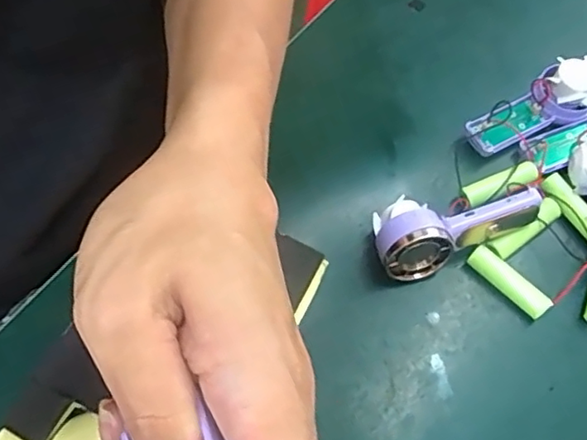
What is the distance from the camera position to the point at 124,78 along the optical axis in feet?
1.11

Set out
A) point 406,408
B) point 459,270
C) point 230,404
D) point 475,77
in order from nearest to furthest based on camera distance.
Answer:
point 230,404, point 406,408, point 459,270, point 475,77

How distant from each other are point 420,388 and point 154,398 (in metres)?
0.18

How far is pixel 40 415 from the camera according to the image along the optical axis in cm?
30.4

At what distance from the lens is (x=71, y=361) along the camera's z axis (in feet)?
1.03

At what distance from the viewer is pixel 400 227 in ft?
1.03

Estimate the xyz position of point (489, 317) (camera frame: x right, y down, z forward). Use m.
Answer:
(0.112, 0.055, 0.329)

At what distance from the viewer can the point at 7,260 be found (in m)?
0.36

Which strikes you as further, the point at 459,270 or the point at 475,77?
the point at 475,77

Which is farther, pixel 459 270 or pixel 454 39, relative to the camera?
pixel 454 39

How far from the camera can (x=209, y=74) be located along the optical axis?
23.6 cm

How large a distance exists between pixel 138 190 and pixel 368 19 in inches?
11.14

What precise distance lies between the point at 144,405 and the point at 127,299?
0.099ft

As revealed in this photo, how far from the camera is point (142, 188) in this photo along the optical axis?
0.20 m

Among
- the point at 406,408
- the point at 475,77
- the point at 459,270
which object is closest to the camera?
the point at 406,408

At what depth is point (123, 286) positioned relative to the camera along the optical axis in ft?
0.57

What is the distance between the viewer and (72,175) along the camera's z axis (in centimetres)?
35.9

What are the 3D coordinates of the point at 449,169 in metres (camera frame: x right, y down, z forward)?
(0.099, -0.033, 0.365)

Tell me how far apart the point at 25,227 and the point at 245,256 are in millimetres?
220

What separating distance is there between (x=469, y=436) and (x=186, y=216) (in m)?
0.20

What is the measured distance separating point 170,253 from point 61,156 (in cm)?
20.3

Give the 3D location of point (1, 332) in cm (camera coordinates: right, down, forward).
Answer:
(-15.1, 5.8, 32.5)

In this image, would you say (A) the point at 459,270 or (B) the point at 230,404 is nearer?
(B) the point at 230,404
